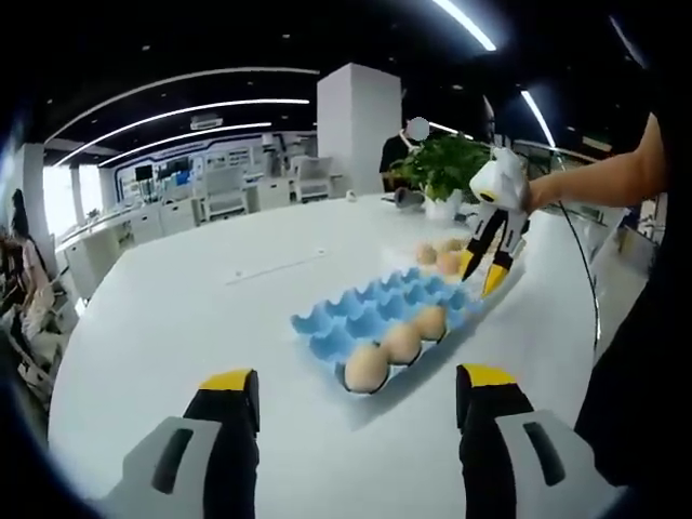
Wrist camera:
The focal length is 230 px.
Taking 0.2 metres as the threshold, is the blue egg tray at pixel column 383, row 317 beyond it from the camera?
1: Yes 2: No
1
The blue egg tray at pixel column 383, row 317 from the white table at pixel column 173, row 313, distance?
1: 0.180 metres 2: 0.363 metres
2
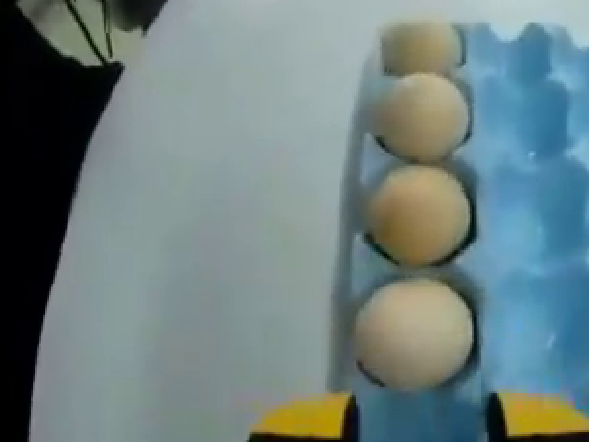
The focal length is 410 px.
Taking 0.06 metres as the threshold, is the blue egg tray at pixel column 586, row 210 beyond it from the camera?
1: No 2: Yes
2
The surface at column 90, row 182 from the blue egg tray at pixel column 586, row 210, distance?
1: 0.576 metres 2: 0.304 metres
2
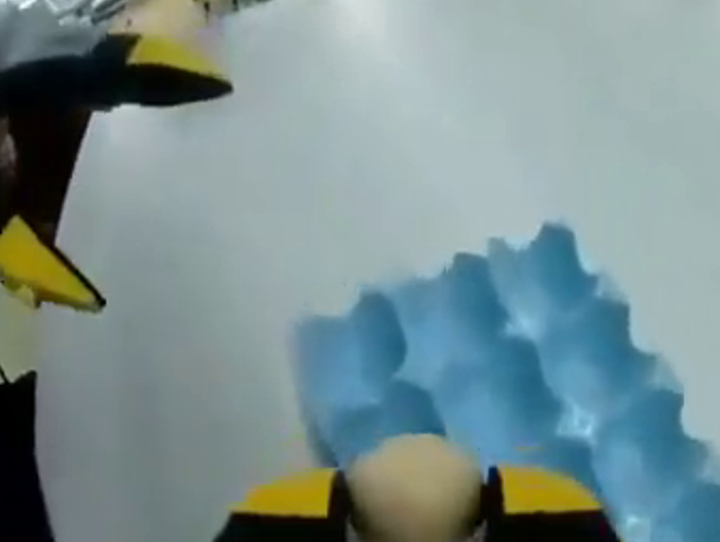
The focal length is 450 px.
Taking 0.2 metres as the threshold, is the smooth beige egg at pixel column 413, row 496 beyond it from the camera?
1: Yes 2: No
2
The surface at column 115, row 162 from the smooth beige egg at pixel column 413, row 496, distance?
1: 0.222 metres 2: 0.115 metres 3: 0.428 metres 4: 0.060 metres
3
